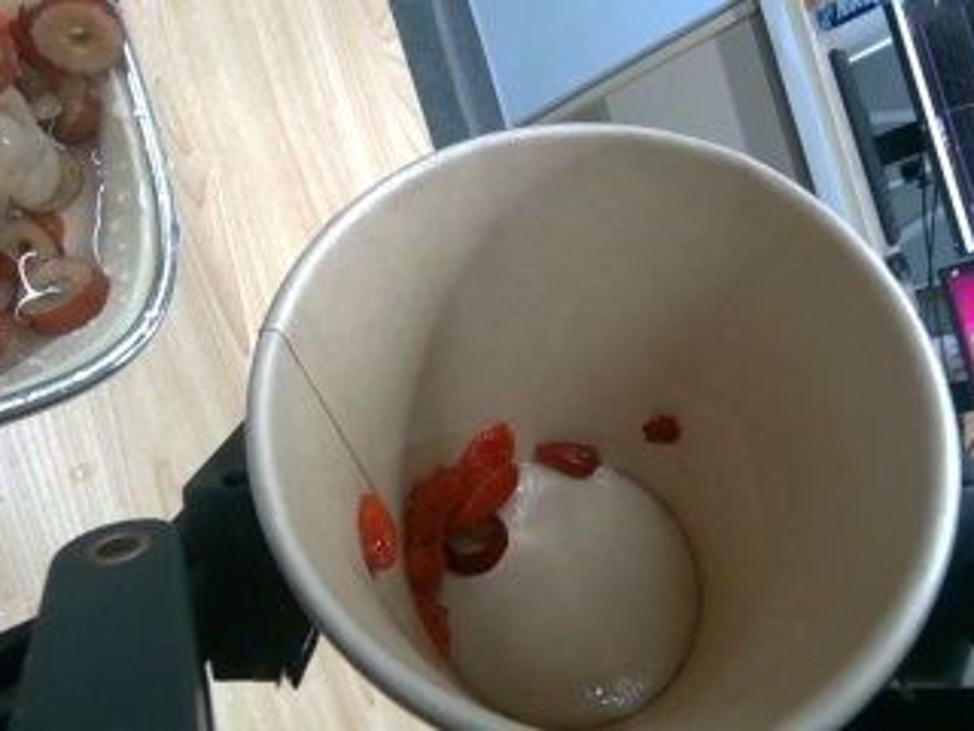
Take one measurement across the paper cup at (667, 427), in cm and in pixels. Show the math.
Real span: about 7.3 cm
Endpoints: (248, 427), (954, 427)
Apparent span = 954 - 248 = 706 px
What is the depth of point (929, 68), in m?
1.436
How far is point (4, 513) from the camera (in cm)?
21.9
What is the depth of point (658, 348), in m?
0.116
